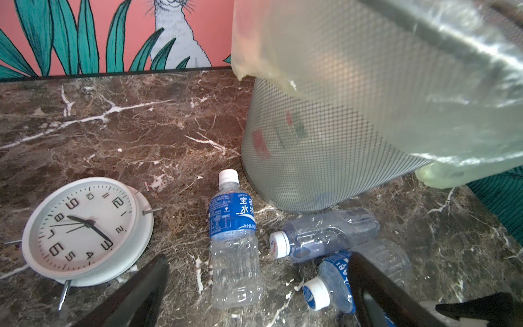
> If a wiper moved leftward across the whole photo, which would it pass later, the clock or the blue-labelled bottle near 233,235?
the clock
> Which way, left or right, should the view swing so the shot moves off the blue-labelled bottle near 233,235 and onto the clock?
left
